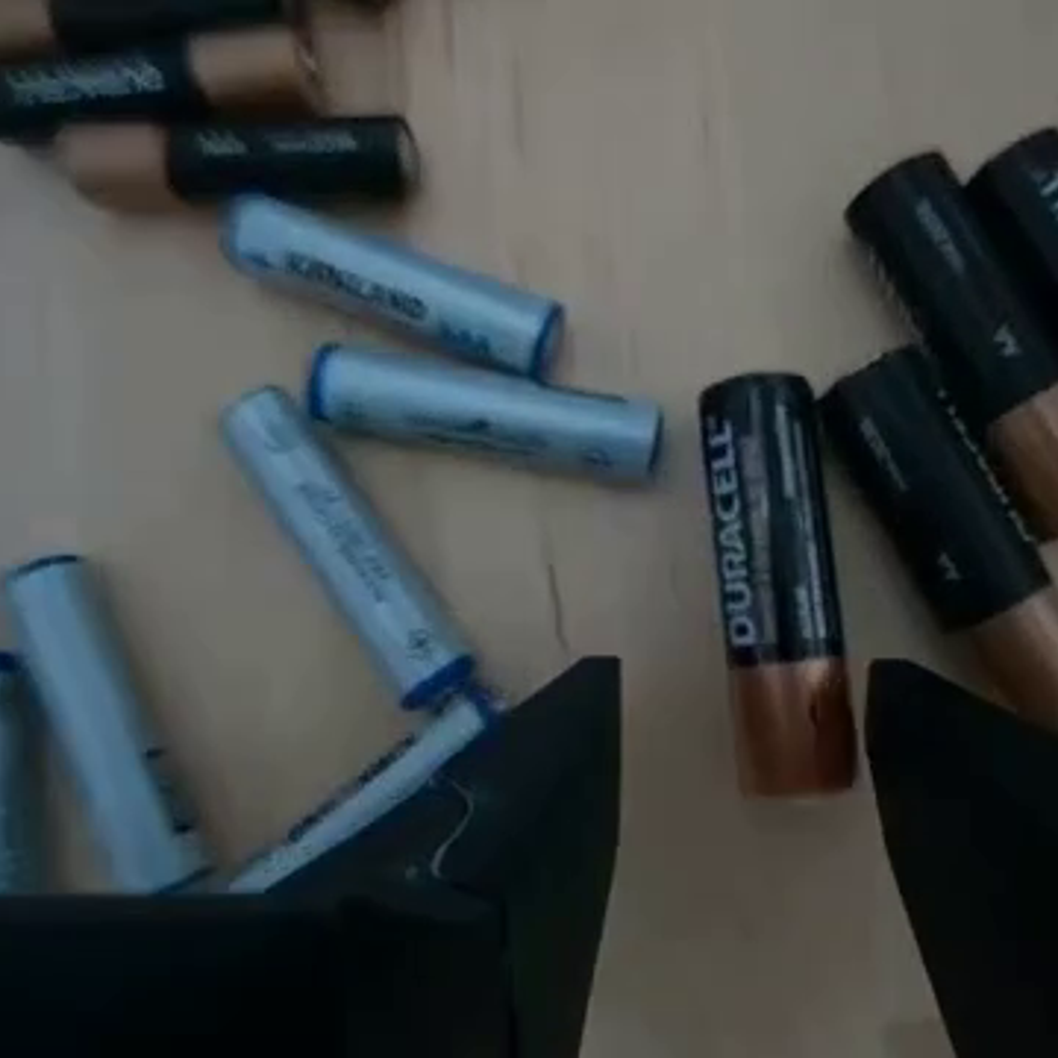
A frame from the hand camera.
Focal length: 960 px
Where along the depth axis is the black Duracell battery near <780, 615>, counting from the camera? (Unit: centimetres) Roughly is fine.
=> Its depth is about 11 cm.
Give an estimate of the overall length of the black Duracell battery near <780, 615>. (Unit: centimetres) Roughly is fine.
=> Around 5 cm long.
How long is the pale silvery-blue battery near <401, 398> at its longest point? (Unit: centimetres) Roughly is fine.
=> Approximately 4 cm.
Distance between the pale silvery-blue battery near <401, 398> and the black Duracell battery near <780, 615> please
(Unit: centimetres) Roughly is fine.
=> It comes to 5 cm.
